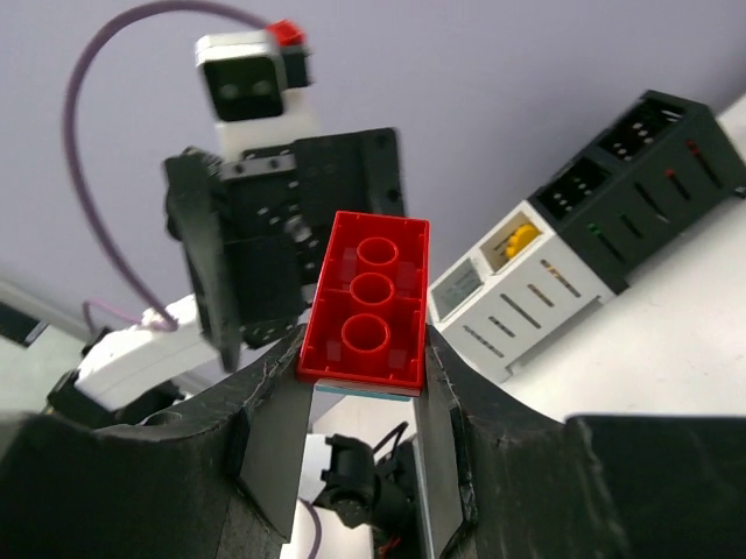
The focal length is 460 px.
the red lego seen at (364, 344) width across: 0.032 m.
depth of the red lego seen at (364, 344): 0.129 m.
